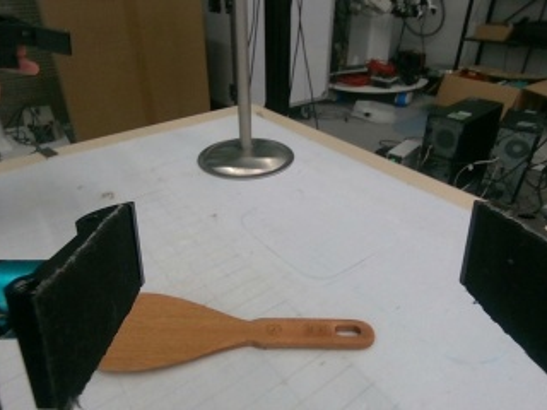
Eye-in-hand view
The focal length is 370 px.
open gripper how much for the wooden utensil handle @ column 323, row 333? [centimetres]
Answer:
2.1
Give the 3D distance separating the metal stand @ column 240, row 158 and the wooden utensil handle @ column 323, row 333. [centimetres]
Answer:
33.5
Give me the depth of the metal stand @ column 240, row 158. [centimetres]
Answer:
56.1
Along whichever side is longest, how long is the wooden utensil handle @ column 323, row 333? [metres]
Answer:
0.091
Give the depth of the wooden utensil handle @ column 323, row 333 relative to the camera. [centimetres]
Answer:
28.3
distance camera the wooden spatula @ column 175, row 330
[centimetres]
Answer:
28.9
